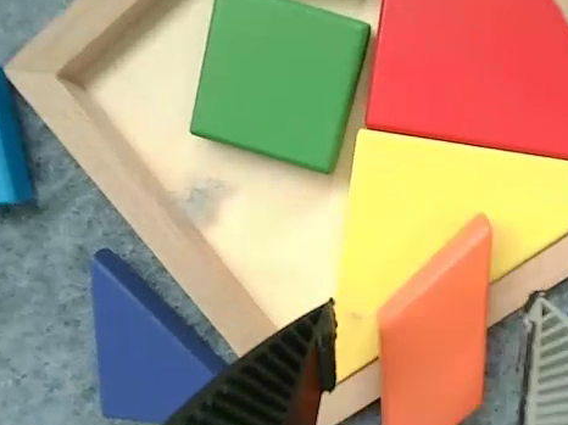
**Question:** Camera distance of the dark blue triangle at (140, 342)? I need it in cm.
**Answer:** From the lens, the dark blue triangle at (140, 342) is about 14.6 centimetres away.

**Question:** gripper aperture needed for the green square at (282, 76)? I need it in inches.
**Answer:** To grasp the green square at (282, 76), the gripper must open about 1.4 inches.

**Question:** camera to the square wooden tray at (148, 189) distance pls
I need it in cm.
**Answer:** From where the picture was taken, the square wooden tray at (148, 189) is about 13.8 centimetres away.

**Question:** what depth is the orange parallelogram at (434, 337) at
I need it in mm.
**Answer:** Relative to the camera, the orange parallelogram at (434, 337) sits at a depth of 130 millimetres.

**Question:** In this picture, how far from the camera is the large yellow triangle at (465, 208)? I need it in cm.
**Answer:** The depth of the large yellow triangle at (465, 208) is 13.0 centimetres.

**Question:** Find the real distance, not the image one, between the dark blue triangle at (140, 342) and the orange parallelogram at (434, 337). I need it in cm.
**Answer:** The actual distance between the dark blue triangle at (140, 342) and the orange parallelogram at (434, 337) is close to 7.8 centimetres.

